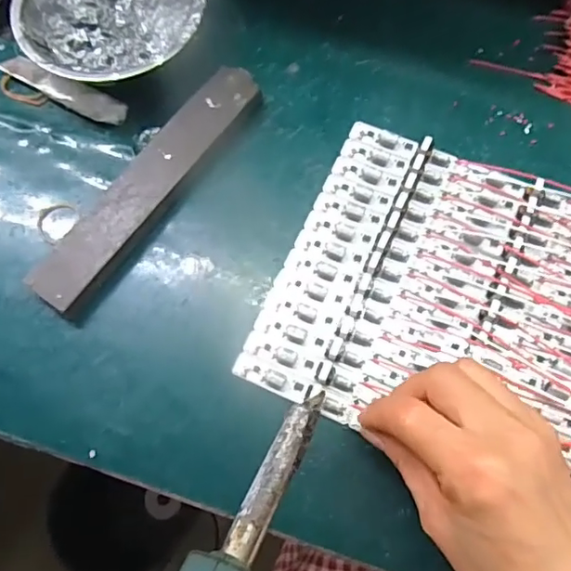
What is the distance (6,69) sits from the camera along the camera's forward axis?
0.40m

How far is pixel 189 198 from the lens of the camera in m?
0.36

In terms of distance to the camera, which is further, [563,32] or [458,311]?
[563,32]

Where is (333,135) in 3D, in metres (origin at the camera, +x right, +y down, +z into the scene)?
(0.033, -0.102, 0.374)

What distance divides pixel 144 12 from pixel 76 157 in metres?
0.13

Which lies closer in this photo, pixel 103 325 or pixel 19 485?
pixel 103 325

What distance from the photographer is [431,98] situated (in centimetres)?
38.1

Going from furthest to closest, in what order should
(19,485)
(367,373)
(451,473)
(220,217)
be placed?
(19,485)
(220,217)
(367,373)
(451,473)

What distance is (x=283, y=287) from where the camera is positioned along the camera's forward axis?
1.109 ft

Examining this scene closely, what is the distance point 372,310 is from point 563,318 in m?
0.12

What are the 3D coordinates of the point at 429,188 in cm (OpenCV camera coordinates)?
(9.4, -6.2, 35.4)

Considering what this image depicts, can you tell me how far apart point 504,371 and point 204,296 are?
18.7 cm

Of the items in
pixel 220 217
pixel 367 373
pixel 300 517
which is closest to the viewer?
pixel 300 517

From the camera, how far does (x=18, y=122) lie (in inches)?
15.40

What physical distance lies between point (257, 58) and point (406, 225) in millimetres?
166

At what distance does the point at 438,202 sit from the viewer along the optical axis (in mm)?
354

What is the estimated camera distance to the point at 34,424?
0.32m

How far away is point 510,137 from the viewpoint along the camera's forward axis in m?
0.37

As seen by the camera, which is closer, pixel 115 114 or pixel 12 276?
pixel 12 276

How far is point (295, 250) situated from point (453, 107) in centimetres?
15.2

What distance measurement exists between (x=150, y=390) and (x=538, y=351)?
231 mm

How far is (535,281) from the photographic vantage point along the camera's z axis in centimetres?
33.3

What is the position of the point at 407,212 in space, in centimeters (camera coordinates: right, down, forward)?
(7.9, -4.7, 35.0)
